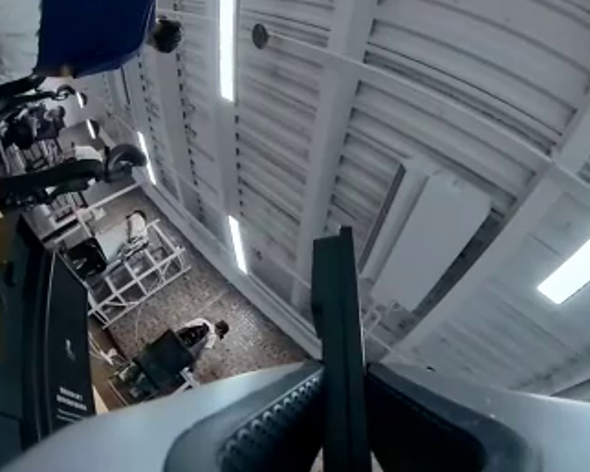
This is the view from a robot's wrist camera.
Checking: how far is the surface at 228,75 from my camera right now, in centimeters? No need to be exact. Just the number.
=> 227
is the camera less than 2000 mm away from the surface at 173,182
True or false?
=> false
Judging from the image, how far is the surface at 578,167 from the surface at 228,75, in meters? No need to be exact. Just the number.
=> 2.70
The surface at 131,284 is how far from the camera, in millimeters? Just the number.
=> 4399
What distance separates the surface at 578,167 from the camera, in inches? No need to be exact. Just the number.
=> 39
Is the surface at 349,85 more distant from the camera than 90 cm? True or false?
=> true
